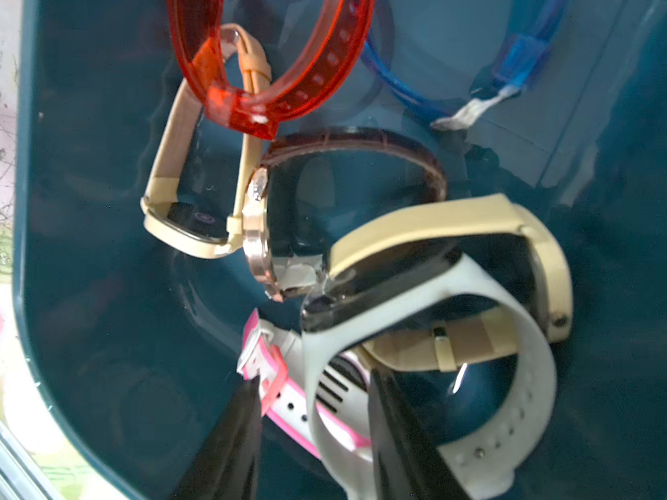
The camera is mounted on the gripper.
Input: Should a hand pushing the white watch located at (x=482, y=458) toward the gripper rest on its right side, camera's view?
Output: Yes.
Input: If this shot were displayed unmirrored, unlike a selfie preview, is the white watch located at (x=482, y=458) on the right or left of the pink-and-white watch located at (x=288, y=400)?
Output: Right.
